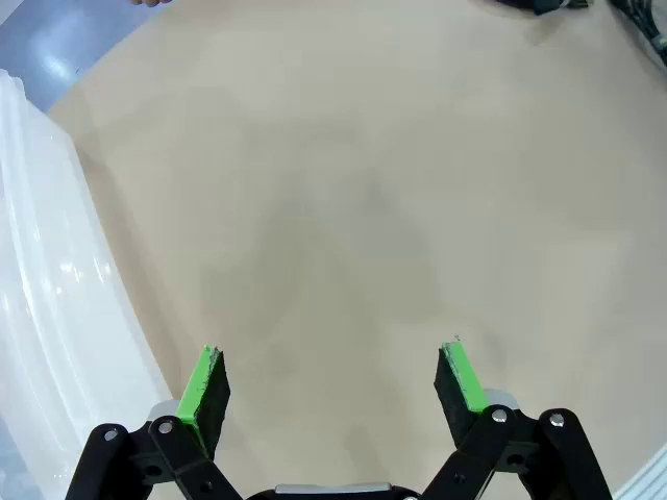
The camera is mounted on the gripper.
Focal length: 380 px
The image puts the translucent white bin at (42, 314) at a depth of 0.147 m.
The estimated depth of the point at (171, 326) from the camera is 0.257 m.
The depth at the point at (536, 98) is 0.241 m.
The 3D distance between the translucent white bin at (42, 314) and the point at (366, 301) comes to 0.191 m.
